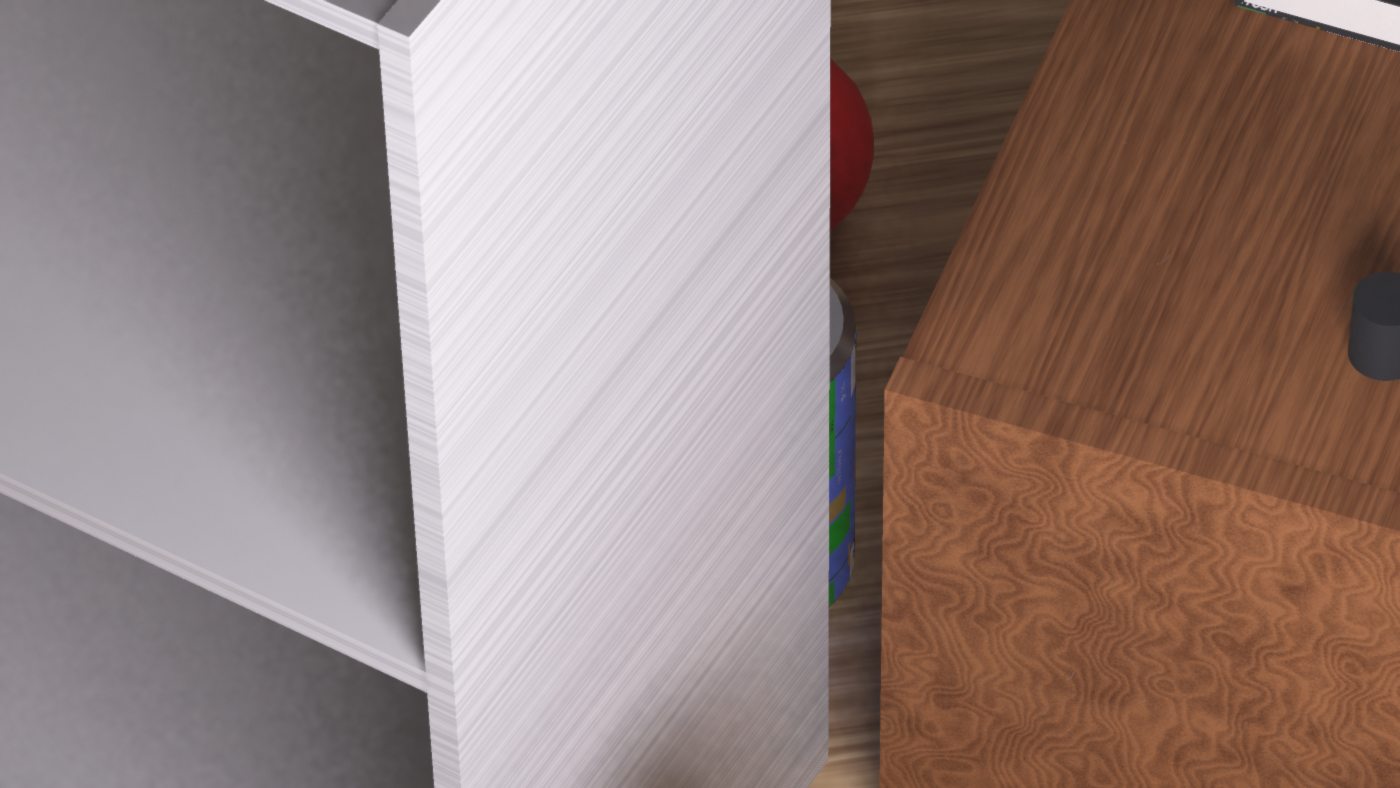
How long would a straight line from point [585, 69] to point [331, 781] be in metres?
Approximately 0.45m
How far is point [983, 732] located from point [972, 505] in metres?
Approximately 0.11m
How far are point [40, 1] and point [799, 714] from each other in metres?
Approximately 0.33m
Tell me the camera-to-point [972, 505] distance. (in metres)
Approximately 1.89m
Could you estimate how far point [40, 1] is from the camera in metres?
Approximately 1.91m
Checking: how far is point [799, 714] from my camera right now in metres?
Approximately 2.01m
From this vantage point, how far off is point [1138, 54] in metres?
Approximately 1.95m
